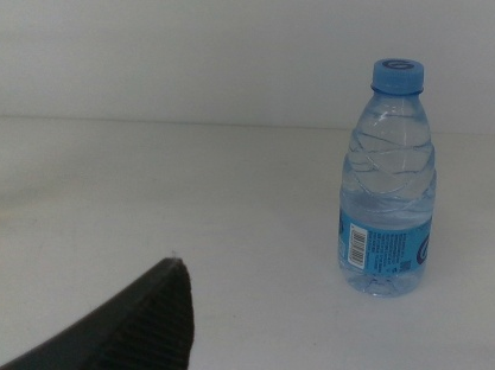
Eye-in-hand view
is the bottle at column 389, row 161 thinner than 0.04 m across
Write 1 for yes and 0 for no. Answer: 0
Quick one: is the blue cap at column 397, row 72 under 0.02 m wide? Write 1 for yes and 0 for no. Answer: 0
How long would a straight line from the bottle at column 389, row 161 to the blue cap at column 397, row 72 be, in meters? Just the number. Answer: 0.06
